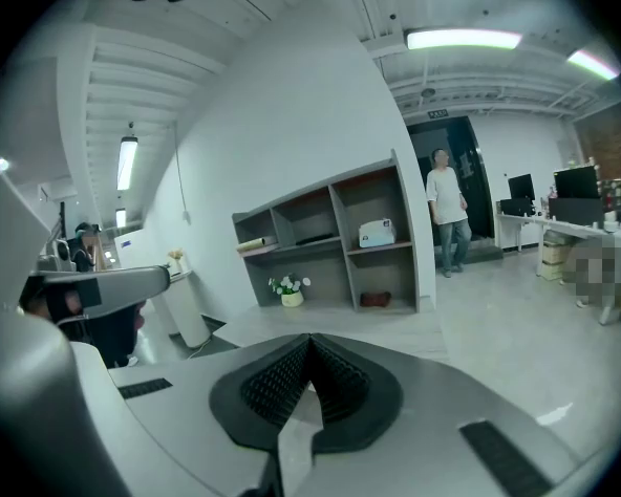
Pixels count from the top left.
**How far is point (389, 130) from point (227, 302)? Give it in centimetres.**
165.9 centimeters.

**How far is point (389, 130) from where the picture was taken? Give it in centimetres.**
50.2 centimeters.

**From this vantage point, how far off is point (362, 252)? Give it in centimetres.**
55.3 centimeters.

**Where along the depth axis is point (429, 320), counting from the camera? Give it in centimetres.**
42.3 centimeters.

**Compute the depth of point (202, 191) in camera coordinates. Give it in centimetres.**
112.7 centimeters.

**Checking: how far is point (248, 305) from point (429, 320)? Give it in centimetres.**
117.5 centimeters.

